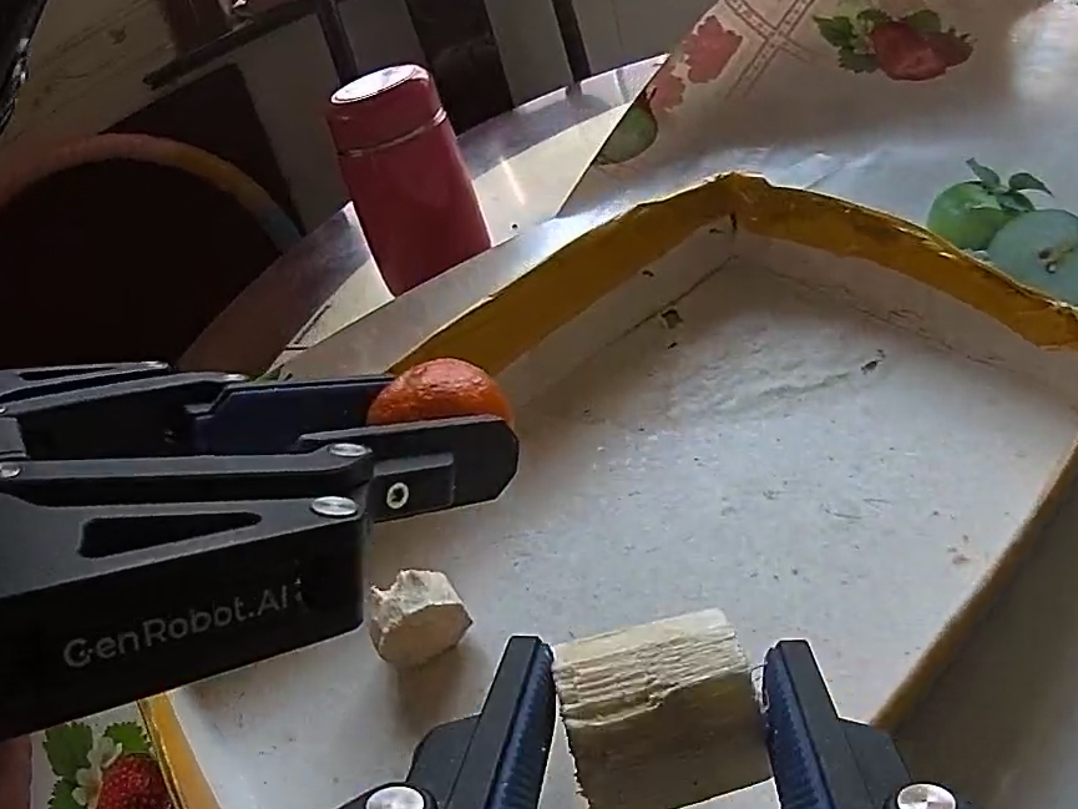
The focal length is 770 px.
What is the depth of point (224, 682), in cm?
22.6
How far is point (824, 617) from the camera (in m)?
0.211
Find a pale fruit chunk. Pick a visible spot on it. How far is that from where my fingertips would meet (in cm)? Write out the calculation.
Where the fingertips would meet: at (660, 675), depth ≈ 12.9 cm
Pale fruit chunk: at (653, 716), depth ≈ 11.0 cm
Forward = object depth - fingertip depth = 11.0 - 12.9 = -1.9 cm
Right of the fingertips ≈ -0.1 cm
Down from the fingertips ≈ 0.1 cm
Distance = √(forward² + right² + down²) = √((-1.9)² + (-0.1)² + 0.1²) = 1.9 cm
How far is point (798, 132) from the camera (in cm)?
38.0
